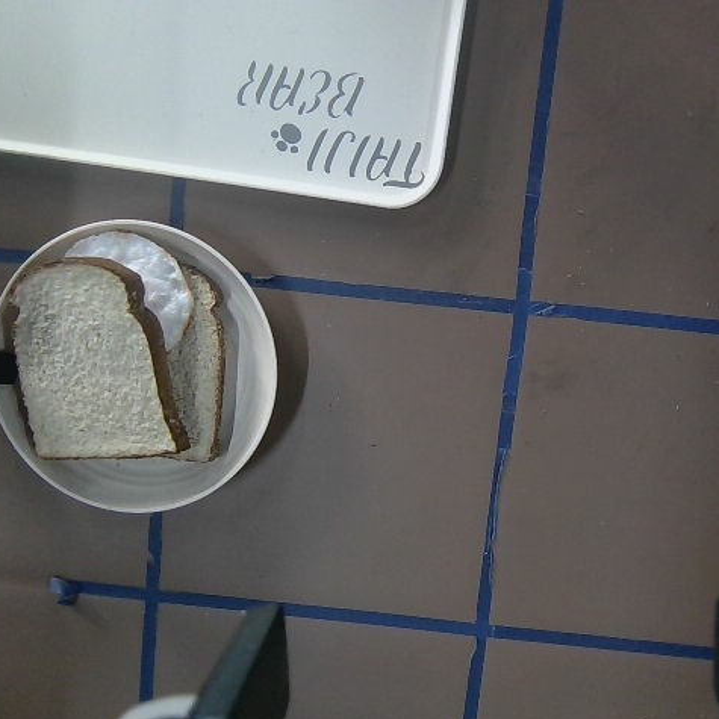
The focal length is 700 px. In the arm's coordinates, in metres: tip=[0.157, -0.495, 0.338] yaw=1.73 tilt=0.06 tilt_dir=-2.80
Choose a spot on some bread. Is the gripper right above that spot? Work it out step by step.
Bread: at (88, 344)
Spot straight below the gripper: (468, 422)
Offset right in the image: about -0.246 m
Offset up in the image: about 0.061 m
Image right, in the arm's axes = (cos(yaw), sin(yaw)) = (cos(1.73), sin(1.73)) = (-0.159, 0.987)
Image up, in the arm's axes = (-sin(yaw), cos(yaw)) = (-0.987, -0.159)
Move = offset right * image right + offset up * image up = -0.246 * (-0.159, 0.987) + 0.061 * (-0.987, -0.159) = (-0.021, -0.253) m
Target = tip + move = (0.157, -0.495) + (-0.021, -0.253) = (0.136, -0.748) m
Distance to move = sqrt((-0.021)^2 + (-0.253)^2) = 0.254 m
Lined up (within 0.02 m)? 0.254 >= 0.02, so no
